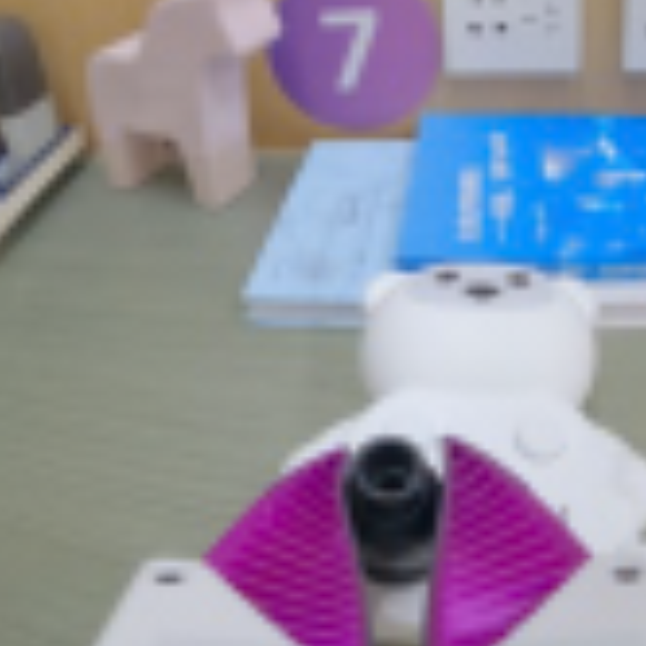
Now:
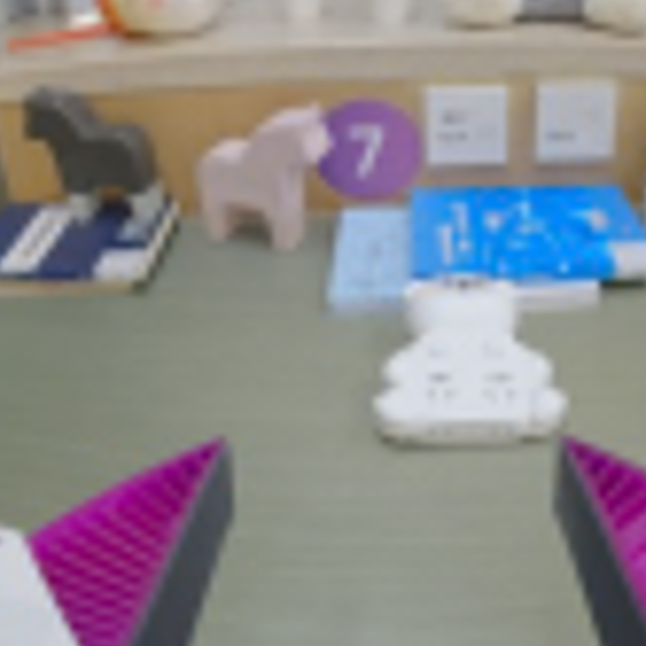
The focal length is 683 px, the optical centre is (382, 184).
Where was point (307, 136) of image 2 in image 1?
[229, 11]
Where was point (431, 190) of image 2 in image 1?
[452, 115]
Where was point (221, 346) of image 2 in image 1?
[64, 367]
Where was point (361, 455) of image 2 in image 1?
hidden
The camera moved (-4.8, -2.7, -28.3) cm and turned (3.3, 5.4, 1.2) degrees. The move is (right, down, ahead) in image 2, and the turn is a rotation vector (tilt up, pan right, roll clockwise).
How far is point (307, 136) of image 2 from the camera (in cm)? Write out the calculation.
In image 1: (229, 11)
Lens distortion: too large to triangulate
Estimated depth: about 64.1 cm
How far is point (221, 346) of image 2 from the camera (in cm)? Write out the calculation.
In image 1: (64, 367)
Lens distortion: too large to triangulate
Estimated depth: about 57.1 cm
